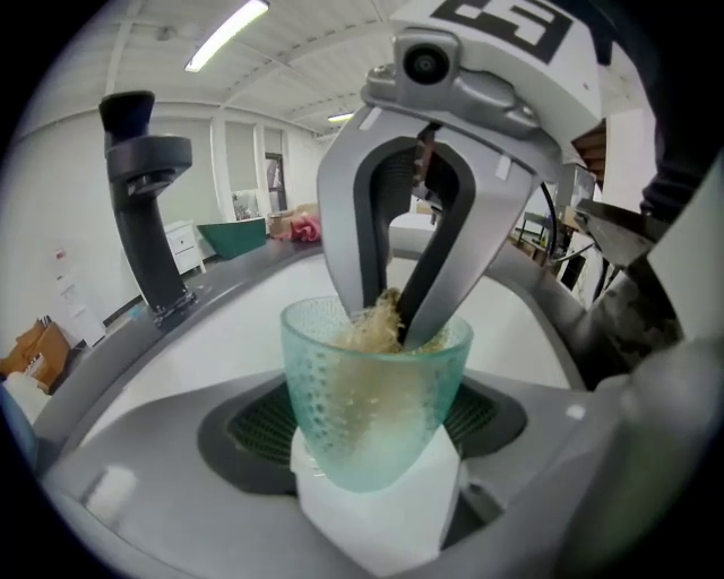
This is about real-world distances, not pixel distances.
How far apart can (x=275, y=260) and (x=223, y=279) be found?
7.6cm

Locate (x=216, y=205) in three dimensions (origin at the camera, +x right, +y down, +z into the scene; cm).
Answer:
(-271.2, -150.7, 234.9)

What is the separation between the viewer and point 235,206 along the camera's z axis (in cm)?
272.1

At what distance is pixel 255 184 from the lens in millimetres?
2966

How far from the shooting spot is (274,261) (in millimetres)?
226

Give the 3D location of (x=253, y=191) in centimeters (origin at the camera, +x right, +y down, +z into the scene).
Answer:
(-239.0, -206.9, 300.5)

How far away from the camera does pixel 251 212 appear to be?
3125 mm

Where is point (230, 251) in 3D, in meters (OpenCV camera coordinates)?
(-2.159, -0.574, 2.285)

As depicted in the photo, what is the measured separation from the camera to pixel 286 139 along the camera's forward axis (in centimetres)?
312.8

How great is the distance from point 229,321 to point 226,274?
0.098 metres

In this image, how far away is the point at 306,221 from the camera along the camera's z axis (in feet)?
0.894

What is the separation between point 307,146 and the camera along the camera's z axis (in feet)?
12.229

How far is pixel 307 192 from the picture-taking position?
428.6cm

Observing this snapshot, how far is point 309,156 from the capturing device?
3922 mm

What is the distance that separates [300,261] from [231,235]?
2.868 m
